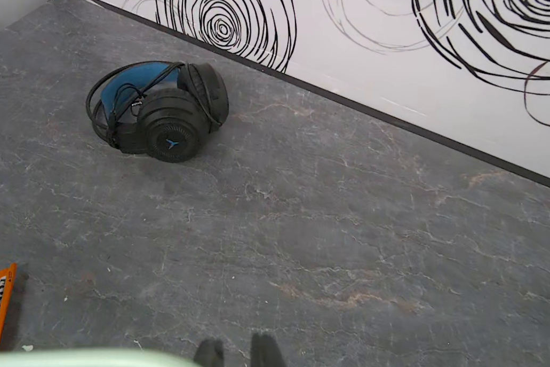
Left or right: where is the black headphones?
left

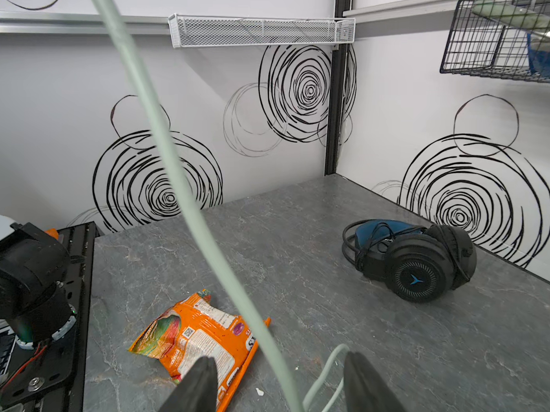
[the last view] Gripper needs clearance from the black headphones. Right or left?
left

